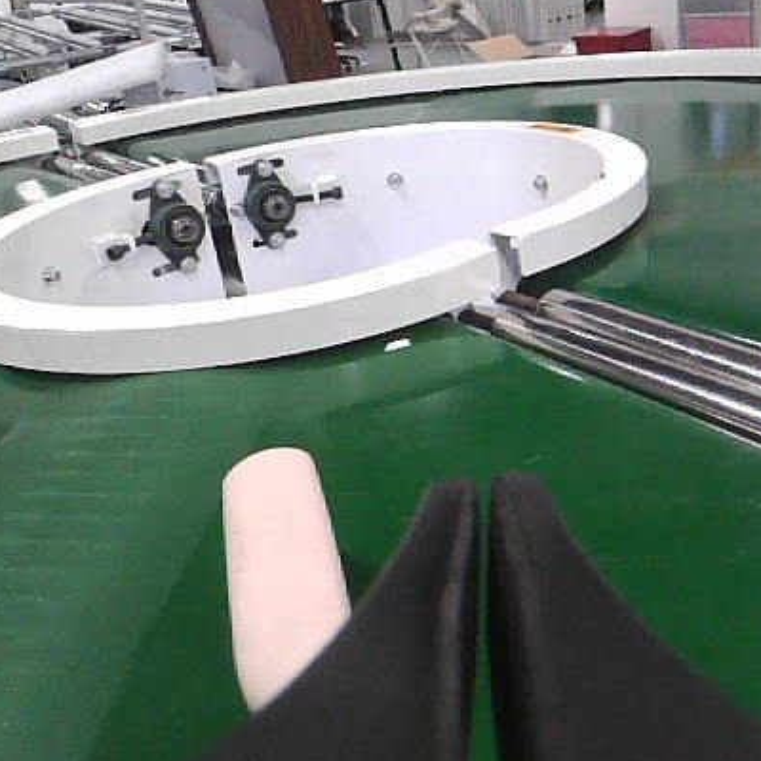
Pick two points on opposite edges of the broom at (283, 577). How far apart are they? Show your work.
Real span ~ 4.2 cm
Edge pixels: (226, 582), (344, 572)
Span in pixels = sqrt((344 - 226)**2 + (582 - 572)**2) = 118 px
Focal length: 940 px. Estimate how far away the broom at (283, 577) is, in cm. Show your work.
Distance = focal length * real span / span in pixels = 940 * 4.2 / 118 = 33.5 cm
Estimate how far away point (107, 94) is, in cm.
190.1
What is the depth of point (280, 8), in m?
2.027
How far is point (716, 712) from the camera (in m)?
0.069
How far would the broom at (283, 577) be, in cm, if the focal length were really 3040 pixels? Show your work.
Distance = focal length * real span / span in pixels = 3040 * 4.2 / 118 = 108.2 cm
